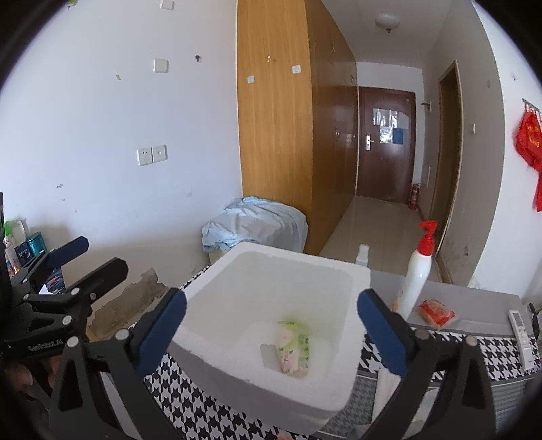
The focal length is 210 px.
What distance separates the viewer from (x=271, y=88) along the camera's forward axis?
1190mm

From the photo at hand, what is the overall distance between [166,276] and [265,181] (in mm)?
967

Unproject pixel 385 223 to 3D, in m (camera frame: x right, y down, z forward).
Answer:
(1.506, -0.086, 2.454)

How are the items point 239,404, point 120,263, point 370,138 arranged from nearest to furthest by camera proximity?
point 120,263
point 239,404
point 370,138

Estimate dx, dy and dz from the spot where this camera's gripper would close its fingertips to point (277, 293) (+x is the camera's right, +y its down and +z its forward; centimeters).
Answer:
(0.8, 5.1, 15.1)

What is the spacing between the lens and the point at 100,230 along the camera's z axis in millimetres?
740

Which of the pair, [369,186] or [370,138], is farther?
[369,186]

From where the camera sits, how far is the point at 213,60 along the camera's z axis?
3.356 ft

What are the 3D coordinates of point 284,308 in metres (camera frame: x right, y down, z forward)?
(0.018, 0.114, 0.287)

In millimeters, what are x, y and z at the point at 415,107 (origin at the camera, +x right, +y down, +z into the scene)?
(2399, -2055, 2368)

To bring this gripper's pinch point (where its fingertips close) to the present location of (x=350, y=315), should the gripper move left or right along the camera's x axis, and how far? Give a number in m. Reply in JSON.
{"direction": "right", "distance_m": 0.069}

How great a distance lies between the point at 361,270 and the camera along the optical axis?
0.728 feet

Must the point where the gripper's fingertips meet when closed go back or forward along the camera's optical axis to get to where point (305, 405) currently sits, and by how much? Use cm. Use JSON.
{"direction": "back", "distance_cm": 3.2}

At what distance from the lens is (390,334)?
2.68 inches

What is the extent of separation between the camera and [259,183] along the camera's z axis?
5.124ft

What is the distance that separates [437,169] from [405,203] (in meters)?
1.350

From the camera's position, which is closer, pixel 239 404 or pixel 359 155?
pixel 239 404

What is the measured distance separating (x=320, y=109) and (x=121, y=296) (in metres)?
1.728

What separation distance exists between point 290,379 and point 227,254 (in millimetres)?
180

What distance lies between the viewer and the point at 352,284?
20.6 cm

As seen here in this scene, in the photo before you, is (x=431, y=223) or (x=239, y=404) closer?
(x=239, y=404)

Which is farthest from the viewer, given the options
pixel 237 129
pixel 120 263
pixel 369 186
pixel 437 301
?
pixel 369 186

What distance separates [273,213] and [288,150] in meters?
0.447

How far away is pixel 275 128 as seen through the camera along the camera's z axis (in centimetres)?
131.1

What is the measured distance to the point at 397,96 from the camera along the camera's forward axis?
8.069 feet

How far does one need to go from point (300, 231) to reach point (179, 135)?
98.5cm

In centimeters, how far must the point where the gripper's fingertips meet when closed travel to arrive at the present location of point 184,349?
9.0
